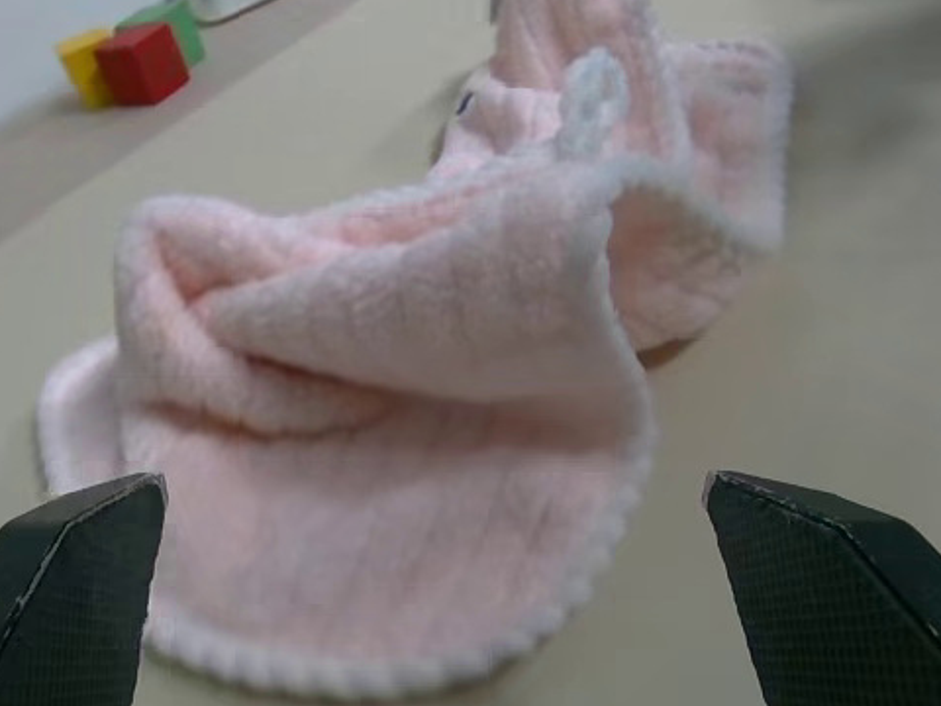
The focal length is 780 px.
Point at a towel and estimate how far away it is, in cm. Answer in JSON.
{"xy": [404, 410], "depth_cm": 20.7}
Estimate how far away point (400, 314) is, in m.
0.166
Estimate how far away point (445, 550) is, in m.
0.179
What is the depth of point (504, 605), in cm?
16.4
